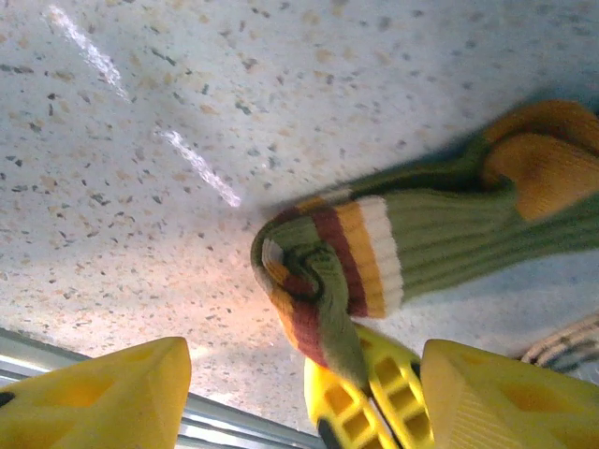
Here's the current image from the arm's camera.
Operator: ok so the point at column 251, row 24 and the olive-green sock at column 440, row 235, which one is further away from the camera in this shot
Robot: the olive-green sock at column 440, row 235
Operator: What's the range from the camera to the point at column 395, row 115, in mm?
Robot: around 116 mm
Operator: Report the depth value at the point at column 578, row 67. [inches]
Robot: around 4.5 in
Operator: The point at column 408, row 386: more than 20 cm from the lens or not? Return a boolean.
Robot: false
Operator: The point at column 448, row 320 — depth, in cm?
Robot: around 23.7 cm
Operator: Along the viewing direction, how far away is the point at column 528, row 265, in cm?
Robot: around 20.3 cm
